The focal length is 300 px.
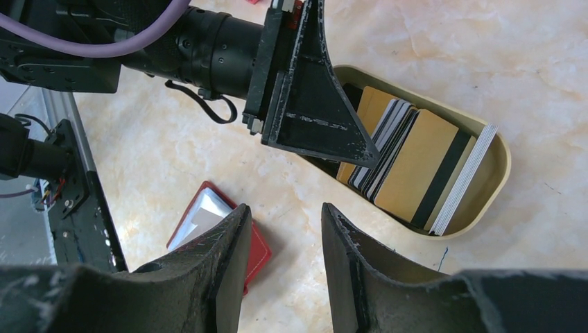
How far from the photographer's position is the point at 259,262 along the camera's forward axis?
280mm

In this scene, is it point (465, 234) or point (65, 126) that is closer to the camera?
point (465, 234)

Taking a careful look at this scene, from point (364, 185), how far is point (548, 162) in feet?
0.472

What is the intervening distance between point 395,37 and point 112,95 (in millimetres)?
487

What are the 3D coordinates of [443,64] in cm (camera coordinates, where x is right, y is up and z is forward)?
(14.4, 10.0, 28.8)

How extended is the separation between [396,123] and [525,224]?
0.416ft

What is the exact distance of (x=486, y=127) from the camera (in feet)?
0.703

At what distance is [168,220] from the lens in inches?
15.75

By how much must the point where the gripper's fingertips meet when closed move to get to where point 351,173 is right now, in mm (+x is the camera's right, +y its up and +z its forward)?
(55, 16, 119)

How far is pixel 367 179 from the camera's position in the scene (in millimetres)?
261

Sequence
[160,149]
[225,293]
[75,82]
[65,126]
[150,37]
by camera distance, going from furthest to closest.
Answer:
1. [65,126]
2. [160,149]
3. [75,82]
4. [150,37]
5. [225,293]

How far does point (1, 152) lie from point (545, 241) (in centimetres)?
64.6

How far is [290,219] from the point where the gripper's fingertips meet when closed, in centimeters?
17.6

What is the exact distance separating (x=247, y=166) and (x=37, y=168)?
14.95 inches

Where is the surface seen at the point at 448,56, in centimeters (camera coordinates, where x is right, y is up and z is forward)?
(15.0, 10.8, 28.8)

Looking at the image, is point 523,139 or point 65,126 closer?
point 523,139

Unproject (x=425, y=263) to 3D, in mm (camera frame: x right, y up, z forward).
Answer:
(112, -81, 256)

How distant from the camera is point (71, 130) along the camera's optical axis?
55.5 cm

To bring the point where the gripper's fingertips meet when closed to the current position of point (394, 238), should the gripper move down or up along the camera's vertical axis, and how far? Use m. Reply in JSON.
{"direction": "down", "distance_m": 0.043}

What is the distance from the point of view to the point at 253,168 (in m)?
0.359

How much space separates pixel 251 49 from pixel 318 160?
13.6 centimetres

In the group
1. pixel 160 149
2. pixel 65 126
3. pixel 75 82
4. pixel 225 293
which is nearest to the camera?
pixel 225 293

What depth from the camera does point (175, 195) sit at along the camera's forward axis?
405mm

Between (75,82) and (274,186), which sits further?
(274,186)

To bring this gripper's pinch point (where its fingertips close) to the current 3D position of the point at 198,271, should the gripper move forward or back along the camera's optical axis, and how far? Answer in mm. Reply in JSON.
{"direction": "back", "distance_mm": 81}

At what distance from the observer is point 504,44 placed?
268mm

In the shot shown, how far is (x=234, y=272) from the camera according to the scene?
99mm
